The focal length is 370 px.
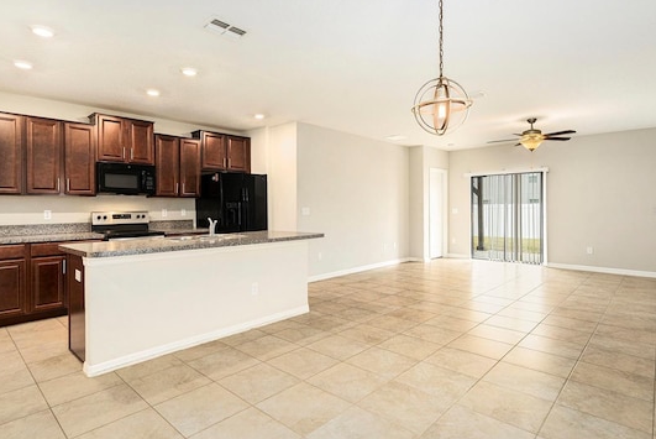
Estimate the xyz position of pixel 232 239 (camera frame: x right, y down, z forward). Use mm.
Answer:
(-935, 189, 3577)

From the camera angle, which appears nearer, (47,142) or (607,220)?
(47,142)

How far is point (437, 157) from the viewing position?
347 inches

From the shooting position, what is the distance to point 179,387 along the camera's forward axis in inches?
100

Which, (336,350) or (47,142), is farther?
(47,142)

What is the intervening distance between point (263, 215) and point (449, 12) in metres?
4.11

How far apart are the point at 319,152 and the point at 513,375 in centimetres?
433

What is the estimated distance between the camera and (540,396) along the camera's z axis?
8.48 feet

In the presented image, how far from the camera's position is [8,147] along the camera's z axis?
387 centimetres

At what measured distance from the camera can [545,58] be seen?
140 inches

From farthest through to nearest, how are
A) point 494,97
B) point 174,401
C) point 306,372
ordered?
point 494,97 → point 306,372 → point 174,401

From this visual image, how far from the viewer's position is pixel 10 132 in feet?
12.7

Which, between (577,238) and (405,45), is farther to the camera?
(577,238)

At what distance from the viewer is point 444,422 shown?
225 centimetres

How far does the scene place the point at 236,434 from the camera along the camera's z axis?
2058 millimetres

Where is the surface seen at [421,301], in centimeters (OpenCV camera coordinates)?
(121, 106, 503)

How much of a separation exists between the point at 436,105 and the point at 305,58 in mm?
1407

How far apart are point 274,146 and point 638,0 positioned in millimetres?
4596

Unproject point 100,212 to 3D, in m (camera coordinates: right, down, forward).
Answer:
(-3.10, -0.10, 4.86)

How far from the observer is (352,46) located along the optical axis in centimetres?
314

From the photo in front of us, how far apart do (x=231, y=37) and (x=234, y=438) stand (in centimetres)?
278

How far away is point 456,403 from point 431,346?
961mm

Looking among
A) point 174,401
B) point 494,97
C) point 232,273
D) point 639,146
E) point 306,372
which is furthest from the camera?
point 639,146
